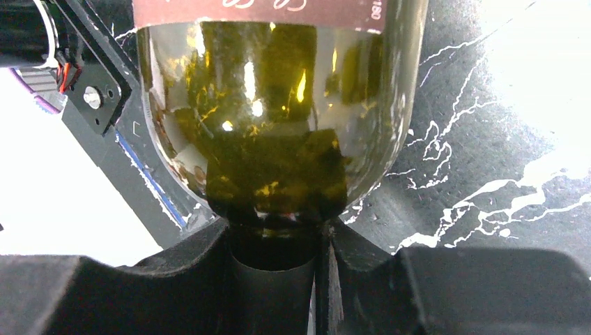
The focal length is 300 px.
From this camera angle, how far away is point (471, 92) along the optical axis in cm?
14.4

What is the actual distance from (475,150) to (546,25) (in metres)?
0.058

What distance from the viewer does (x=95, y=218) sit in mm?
359

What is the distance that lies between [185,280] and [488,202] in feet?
0.512

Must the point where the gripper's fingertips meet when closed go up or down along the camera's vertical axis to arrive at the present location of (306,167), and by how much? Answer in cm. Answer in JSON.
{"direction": "up", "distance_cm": 1.8}

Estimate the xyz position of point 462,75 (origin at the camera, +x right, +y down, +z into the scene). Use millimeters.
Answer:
(79, -46, 143)

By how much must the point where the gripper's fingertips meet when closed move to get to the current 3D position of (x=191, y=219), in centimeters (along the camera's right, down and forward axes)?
(-8.7, 2.7, 12.5)

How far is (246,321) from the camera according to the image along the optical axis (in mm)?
107

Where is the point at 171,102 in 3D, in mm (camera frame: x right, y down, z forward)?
(-28, -15, 68)

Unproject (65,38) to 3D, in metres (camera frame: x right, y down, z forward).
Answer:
(-0.196, -0.112, 0.254)

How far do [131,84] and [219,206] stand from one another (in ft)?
0.742

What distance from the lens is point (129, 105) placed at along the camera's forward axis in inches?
10.31

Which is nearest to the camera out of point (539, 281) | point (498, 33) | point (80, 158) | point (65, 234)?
point (539, 281)

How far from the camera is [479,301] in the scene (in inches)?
1.21

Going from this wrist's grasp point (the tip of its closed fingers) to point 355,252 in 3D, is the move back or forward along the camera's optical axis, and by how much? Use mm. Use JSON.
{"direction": "back", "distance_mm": 69}

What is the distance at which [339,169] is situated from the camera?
6.9 cm

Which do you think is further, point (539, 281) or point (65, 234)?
point (65, 234)

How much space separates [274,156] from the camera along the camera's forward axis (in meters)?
0.065

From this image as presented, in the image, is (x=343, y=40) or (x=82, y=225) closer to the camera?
(x=343, y=40)

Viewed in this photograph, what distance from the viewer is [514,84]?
5.33 inches

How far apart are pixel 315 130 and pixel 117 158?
0.293 m

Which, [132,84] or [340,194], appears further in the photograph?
[132,84]

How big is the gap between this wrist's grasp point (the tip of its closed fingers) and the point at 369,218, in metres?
0.070

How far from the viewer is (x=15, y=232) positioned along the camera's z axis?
51.1 cm

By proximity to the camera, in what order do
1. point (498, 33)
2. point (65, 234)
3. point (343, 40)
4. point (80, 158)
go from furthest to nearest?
1. point (65, 234)
2. point (80, 158)
3. point (498, 33)
4. point (343, 40)

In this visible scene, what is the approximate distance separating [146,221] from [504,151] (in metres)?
0.308
